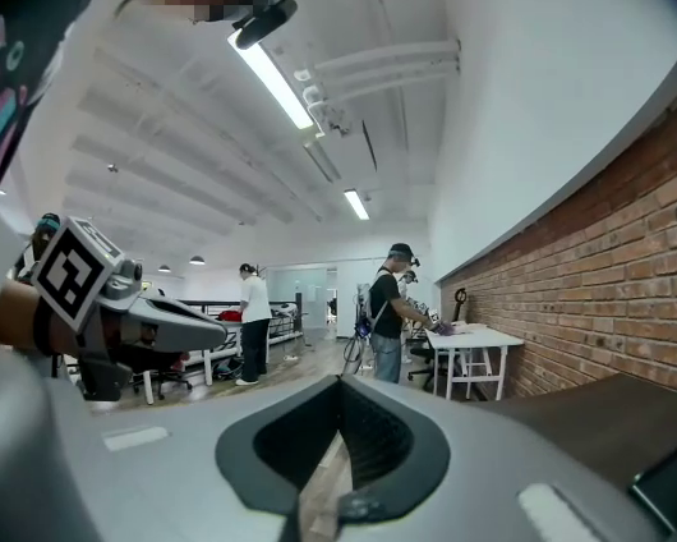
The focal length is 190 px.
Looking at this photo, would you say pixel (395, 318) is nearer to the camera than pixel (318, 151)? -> Yes
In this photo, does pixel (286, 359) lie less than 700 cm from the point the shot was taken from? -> Yes
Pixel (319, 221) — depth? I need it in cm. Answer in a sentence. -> Pixel (319, 221) has a depth from the camera of 483 cm.
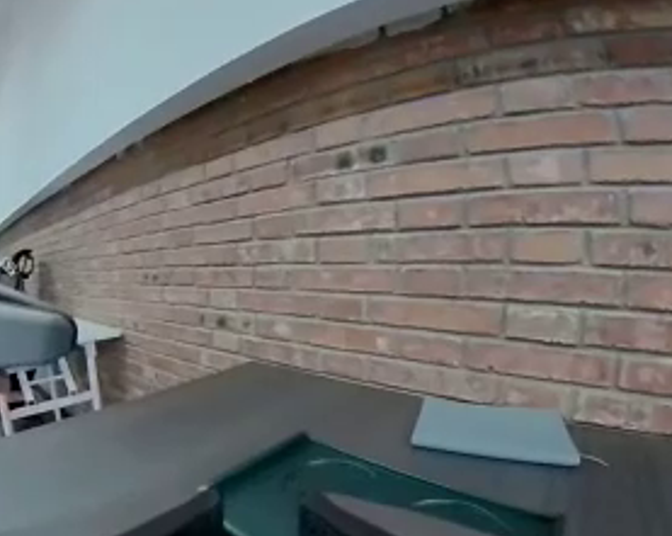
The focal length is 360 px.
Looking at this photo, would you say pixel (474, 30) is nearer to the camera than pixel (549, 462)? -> No
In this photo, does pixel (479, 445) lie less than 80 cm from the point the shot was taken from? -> Yes
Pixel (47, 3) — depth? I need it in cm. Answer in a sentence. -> Pixel (47, 3) has a depth from the camera of 135 cm.
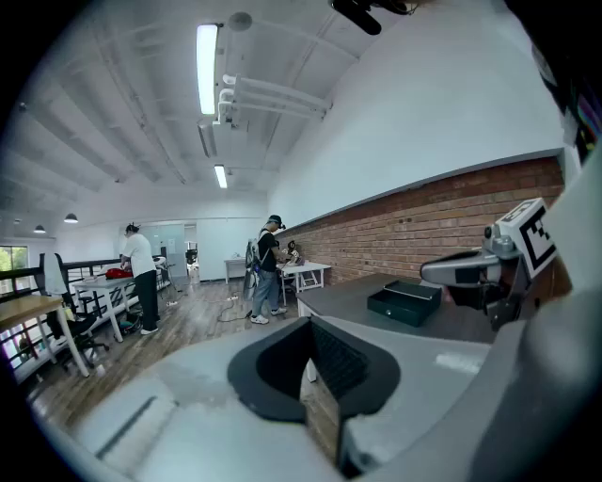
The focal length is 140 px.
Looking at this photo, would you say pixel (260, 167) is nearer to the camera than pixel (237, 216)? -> Yes
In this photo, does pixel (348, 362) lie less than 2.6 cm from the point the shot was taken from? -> No
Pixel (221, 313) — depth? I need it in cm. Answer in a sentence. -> Pixel (221, 313) has a depth from the camera of 196 cm.
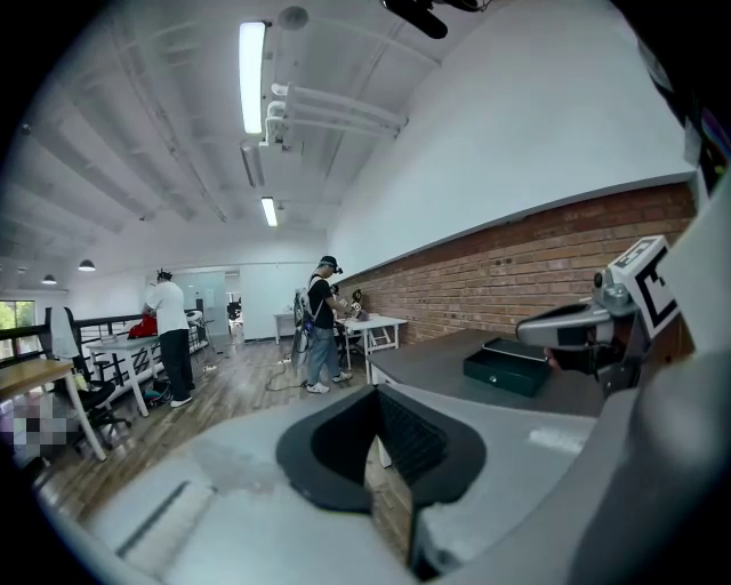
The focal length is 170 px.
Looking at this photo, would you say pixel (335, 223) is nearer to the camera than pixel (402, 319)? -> No
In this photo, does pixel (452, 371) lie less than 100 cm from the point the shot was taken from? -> Yes
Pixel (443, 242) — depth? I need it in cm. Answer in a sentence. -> Pixel (443, 242) has a depth from the camera of 128 cm.
